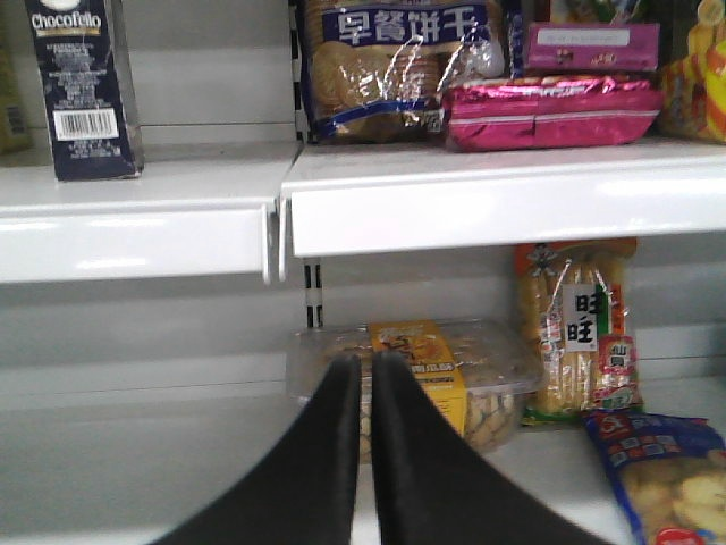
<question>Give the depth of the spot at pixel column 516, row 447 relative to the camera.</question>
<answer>Maybe 550 mm.</answer>
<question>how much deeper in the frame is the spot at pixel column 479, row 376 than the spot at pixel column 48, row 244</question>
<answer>266 mm farther.</answer>
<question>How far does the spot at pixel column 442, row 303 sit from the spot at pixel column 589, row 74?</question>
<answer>Close to 313 mm.</answer>
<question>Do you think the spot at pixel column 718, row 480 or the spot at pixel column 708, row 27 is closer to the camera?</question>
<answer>Closer: the spot at pixel column 708, row 27</answer>
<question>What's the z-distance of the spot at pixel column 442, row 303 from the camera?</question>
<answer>The spot at pixel column 442, row 303 sits about 641 mm away.</answer>
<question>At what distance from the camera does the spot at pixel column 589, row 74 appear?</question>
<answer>The spot at pixel column 589, row 74 sits about 395 mm away.</answer>
